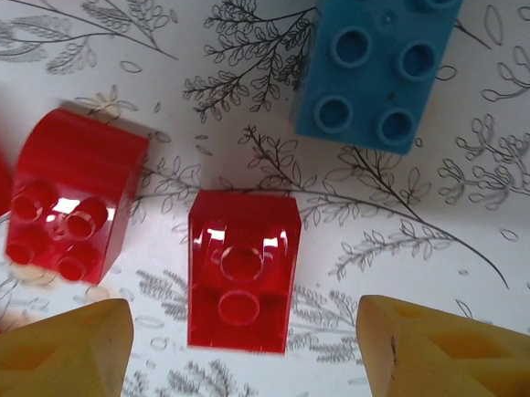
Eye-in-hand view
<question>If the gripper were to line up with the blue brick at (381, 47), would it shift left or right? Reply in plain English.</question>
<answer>The side of the gripper that the blue brick at (381, 47) is on is the right.</answer>
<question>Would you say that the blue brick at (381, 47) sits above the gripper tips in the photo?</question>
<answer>Yes.</answer>
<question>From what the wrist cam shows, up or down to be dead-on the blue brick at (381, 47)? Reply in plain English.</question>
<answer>Aiming the end effector at the blue brick at (381, 47) requires, in the camera image, a move up.</answer>
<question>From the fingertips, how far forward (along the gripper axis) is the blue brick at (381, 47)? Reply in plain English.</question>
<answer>The approach depth from the fingertips to the blue brick at (381, 47) is about 2.1 cm.</answer>
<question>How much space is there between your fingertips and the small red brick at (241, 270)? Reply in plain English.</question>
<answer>Straight-line range from the fingertips to the small red brick at (241, 270): 1.4 cm.</answer>
